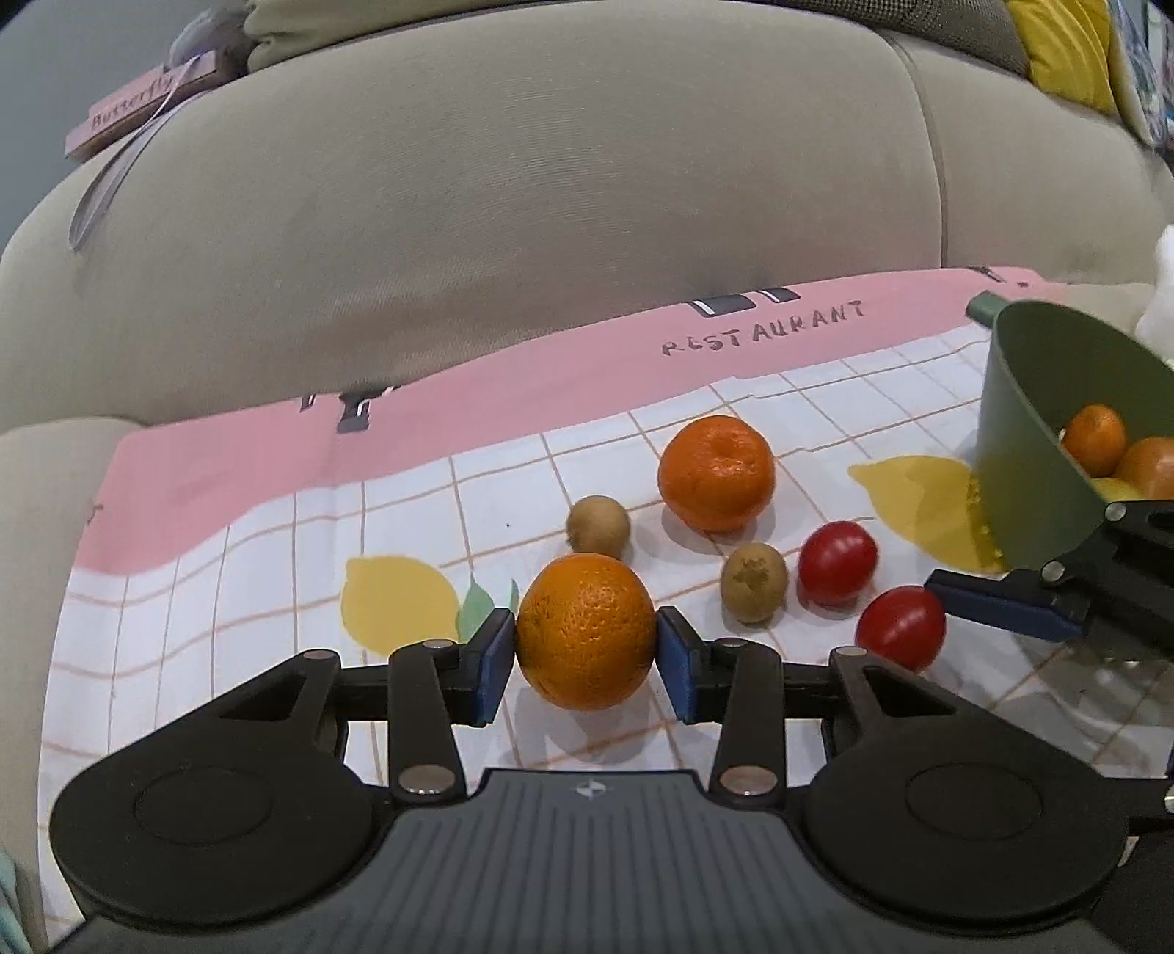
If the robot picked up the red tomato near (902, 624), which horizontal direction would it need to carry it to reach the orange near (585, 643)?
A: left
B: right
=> A: left
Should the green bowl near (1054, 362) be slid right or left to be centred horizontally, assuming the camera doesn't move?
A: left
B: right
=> A: left
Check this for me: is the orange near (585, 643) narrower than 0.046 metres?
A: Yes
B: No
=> A: Yes
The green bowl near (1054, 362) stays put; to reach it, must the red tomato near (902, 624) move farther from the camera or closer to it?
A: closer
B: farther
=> B: farther
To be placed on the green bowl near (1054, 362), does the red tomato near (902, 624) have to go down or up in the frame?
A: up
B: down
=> A: up
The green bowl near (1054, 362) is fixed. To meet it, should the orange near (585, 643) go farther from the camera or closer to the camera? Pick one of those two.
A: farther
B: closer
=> A: farther
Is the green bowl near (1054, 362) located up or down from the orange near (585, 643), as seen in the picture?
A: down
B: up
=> B: up
